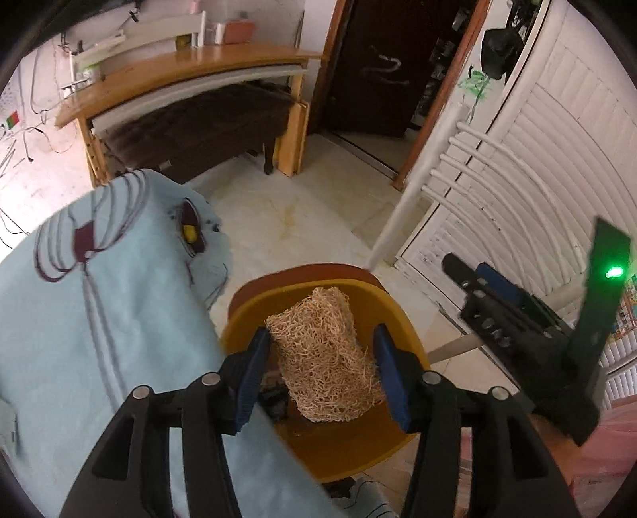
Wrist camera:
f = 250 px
Seen from the camera, pixel (332, 285) lies at a depth of 28.7 cm.
Of pixel (385, 87) and pixel (422, 301), the shallower in depth is pixel (422, 301).
The estimated depth of pixel (348, 460) from the camera is 20.2 cm.
Depth-wise, of pixel (236, 176) and pixel (308, 383), the nearer is pixel (308, 383).
